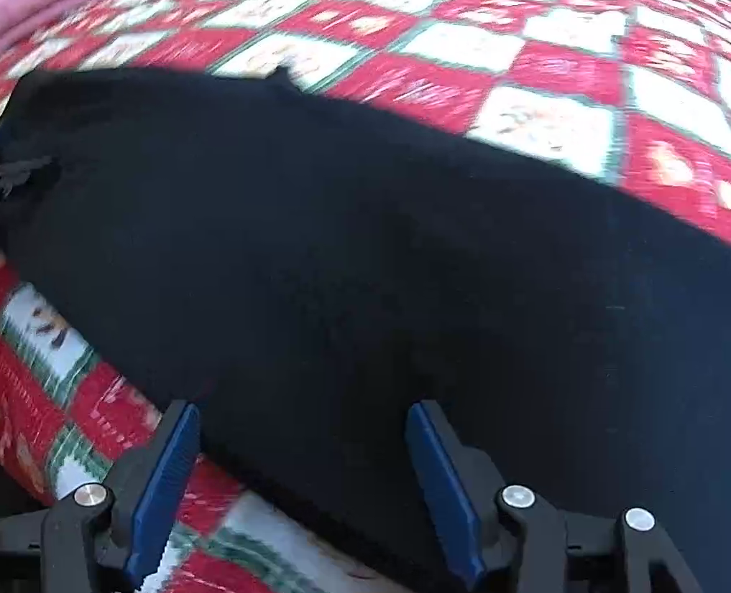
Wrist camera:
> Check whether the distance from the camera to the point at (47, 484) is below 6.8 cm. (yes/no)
No
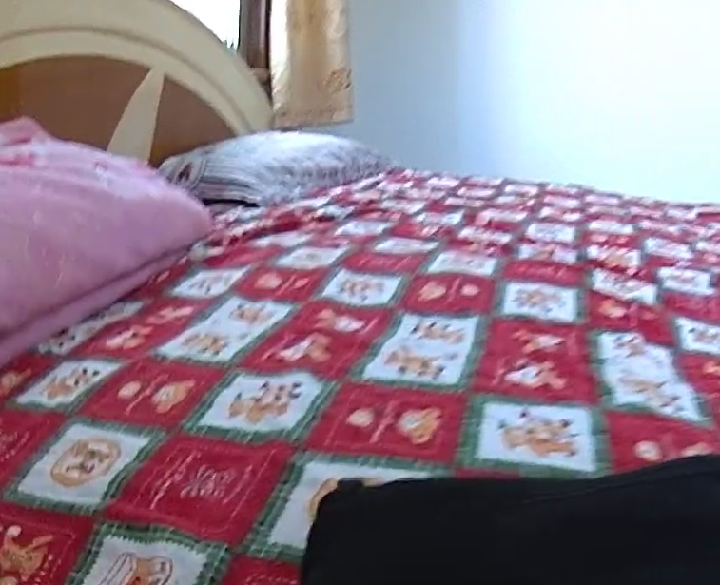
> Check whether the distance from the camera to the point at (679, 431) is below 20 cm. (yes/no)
No
